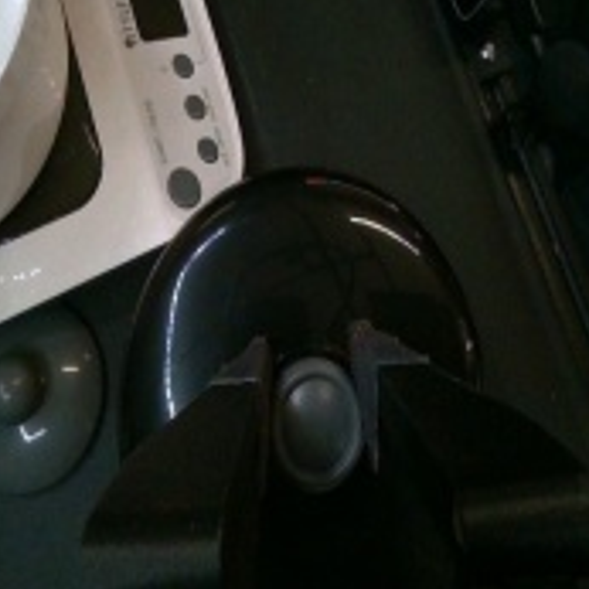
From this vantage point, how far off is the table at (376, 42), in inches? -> 10.4 inches
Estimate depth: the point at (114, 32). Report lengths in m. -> 0.211 metres
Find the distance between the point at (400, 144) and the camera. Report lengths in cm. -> 25.7 centimetres
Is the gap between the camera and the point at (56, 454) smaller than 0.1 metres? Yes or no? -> no
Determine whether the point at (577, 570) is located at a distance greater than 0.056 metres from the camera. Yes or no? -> yes
